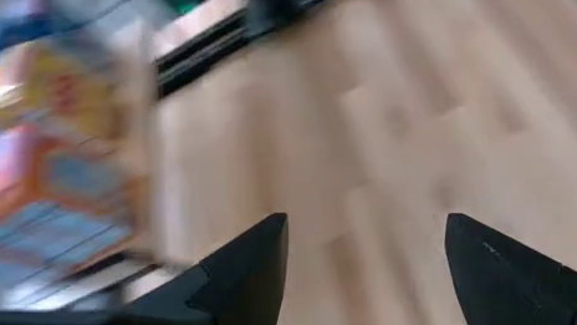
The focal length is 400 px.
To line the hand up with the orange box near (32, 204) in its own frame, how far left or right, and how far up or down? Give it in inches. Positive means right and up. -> (-9.9, -3.3)
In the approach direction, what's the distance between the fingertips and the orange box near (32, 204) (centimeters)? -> 18.9
